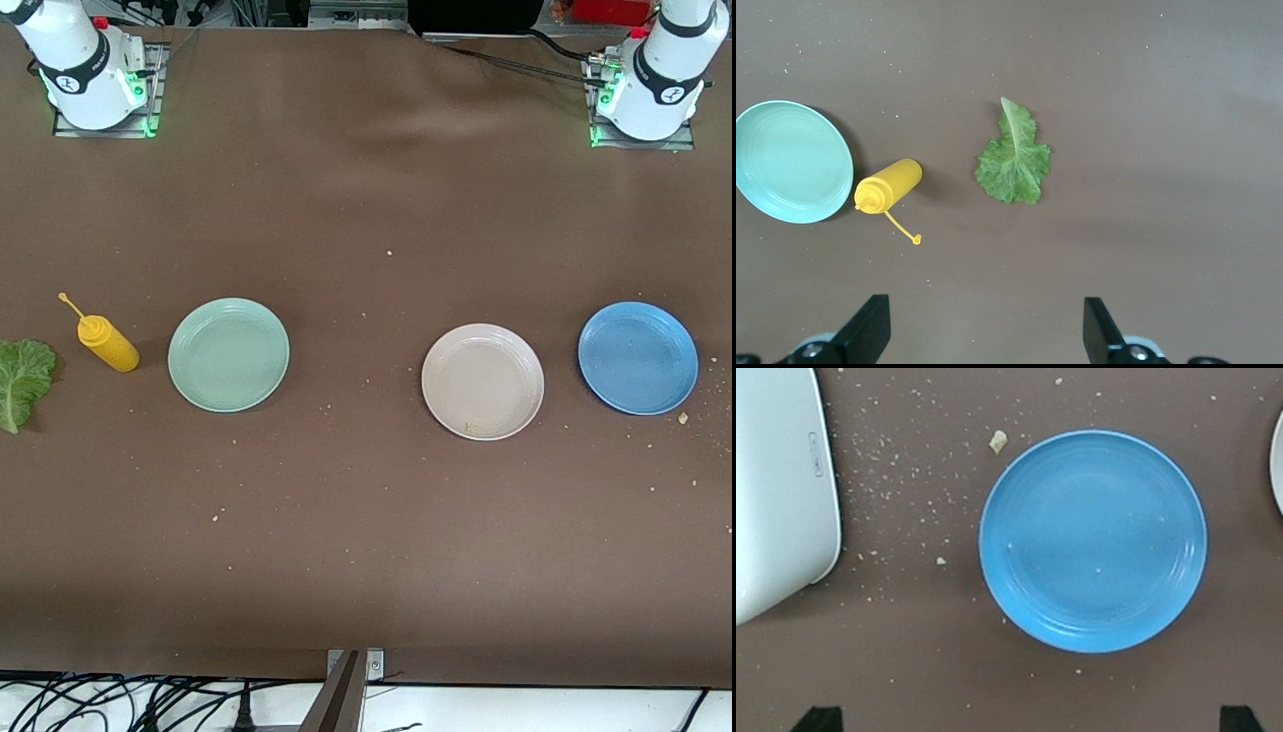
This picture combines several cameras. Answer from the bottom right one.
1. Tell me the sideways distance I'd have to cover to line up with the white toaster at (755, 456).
left 209 millimetres
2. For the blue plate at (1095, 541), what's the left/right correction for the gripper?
right 29 millimetres
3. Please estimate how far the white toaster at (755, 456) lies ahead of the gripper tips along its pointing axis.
277 millimetres
